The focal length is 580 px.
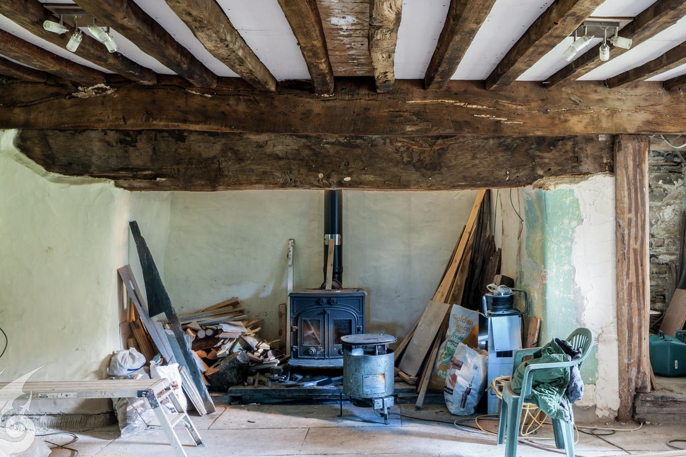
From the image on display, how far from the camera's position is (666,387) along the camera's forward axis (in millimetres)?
4537

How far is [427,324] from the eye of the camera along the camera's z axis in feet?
19.9

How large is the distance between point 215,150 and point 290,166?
553mm

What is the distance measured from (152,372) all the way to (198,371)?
61cm

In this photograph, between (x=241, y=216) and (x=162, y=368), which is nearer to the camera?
(x=162, y=368)

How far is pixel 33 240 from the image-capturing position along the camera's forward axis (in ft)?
14.7

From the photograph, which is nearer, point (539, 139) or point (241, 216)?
point (539, 139)

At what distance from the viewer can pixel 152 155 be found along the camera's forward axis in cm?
433

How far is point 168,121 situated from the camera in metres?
3.93

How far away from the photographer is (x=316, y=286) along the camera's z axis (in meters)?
7.06

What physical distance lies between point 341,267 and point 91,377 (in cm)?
297

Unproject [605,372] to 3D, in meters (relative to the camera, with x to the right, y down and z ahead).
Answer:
(2.02, 1.11, 4.32)

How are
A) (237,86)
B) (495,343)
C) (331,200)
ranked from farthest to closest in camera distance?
(331,200), (495,343), (237,86)

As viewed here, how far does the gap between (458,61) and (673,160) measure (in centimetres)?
388

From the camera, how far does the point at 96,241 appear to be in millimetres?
4812

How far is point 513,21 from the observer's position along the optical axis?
2.62 meters

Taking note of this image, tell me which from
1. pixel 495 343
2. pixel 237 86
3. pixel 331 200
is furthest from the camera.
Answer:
pixel 331 200

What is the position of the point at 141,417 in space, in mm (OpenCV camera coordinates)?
(-1551, 1470, 4662)

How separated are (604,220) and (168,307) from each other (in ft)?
12.8

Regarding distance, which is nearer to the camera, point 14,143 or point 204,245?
point 14,143

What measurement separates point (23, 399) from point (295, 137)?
2731mm

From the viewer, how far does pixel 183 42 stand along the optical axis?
3.08 m

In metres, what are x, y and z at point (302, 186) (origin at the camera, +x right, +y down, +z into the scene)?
(-0.29, -0.31, 4.29)
